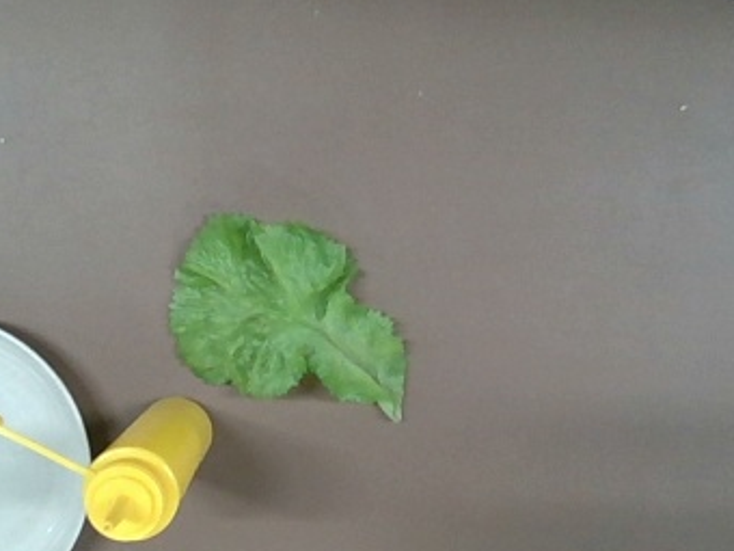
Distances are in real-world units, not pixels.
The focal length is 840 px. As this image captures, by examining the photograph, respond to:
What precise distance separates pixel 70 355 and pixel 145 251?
0.278ft

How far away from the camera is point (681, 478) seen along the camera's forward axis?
55.0 centimetres

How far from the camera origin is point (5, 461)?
0.531 m

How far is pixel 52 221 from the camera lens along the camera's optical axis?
531 mm

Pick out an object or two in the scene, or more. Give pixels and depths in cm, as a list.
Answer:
- green lettuce leaf (281,312): 53.2 cm

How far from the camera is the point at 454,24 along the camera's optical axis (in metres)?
0.532

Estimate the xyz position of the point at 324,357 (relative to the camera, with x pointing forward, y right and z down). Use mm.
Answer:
(529, -27, 53)

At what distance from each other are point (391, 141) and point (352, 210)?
0.050 metres

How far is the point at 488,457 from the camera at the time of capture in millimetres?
546

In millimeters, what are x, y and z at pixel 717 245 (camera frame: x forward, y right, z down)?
(544, 223, -19)

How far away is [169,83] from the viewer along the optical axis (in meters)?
0.529

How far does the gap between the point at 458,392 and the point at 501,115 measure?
7.00 inches

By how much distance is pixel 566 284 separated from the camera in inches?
21.34

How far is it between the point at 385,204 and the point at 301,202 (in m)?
0.054

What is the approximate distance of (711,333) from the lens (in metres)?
0.546
